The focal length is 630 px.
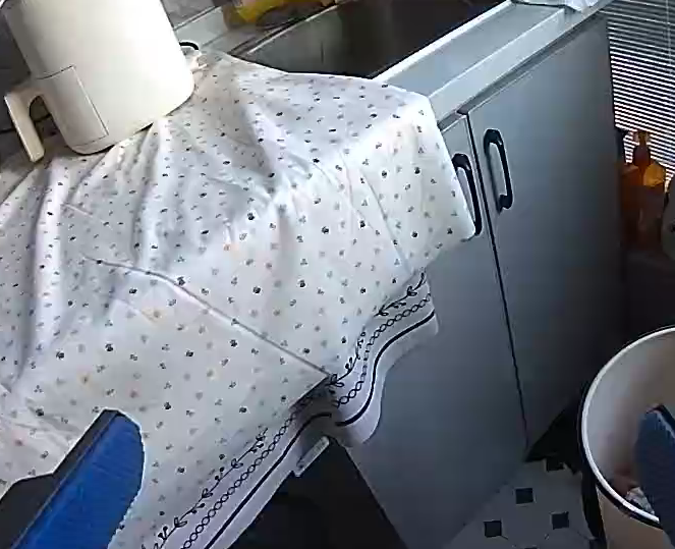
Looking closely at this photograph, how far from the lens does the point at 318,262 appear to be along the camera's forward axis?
624mm

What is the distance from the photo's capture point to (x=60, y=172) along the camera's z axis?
806 millimetres

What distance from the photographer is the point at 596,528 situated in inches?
44.23

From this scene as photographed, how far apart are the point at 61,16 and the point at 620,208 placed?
0.972 m

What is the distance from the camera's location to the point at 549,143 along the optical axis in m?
0.848

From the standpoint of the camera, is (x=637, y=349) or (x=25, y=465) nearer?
(x=25, y=465)

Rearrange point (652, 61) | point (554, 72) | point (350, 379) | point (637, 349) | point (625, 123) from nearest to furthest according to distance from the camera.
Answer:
point (637, 349), point (350, 379), point (554, 72), point (652, 61), point (625, 123)

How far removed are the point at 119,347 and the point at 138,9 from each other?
470 millimetres

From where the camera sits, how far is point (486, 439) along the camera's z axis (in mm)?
1087

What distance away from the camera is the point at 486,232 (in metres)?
0.833

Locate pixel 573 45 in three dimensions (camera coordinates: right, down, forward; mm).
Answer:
(332, -323, 800)

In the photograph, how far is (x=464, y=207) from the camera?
71.2 centimetres

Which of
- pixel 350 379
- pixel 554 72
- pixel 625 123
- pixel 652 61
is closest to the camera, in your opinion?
pixel 350 379

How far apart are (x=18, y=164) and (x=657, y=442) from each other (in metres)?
0.991

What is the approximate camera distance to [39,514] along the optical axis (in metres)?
0.083

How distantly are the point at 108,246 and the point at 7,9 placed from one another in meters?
0.373

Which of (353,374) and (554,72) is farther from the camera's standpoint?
(554,72)

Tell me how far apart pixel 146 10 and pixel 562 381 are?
0.998 meters

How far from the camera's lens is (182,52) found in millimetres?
843

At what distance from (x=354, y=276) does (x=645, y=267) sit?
0.728 meters

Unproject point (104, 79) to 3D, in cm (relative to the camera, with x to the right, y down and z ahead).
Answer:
(-31.1, -25.0, 75.8)

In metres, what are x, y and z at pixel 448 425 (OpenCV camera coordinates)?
(0.176, 0.244, 0.980)

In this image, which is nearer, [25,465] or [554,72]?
[25,465]
